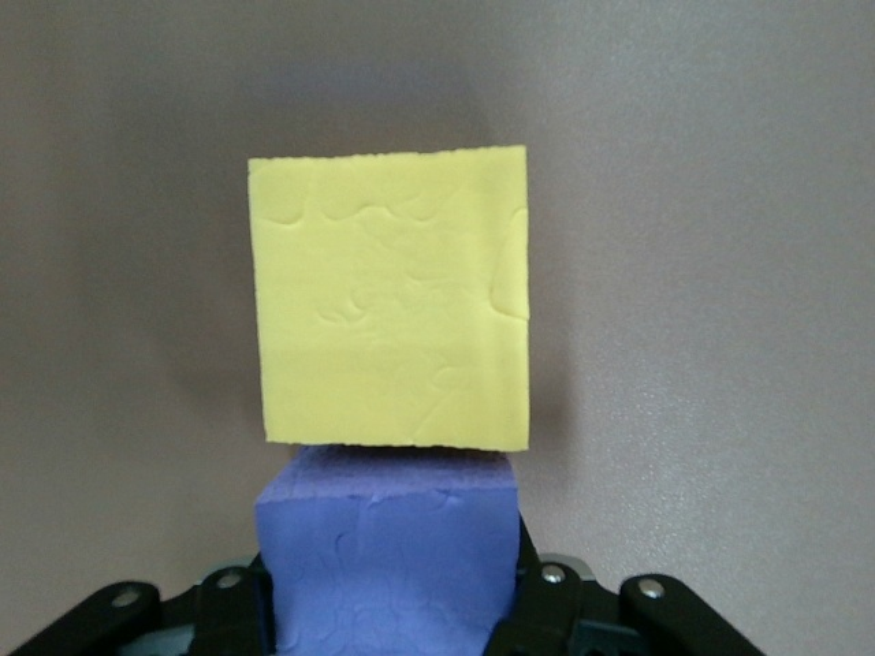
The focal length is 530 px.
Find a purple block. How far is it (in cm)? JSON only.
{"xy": [390, 545], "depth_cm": 11.4}
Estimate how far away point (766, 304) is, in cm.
15.8
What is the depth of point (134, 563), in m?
0.192
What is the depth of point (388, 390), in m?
0.113
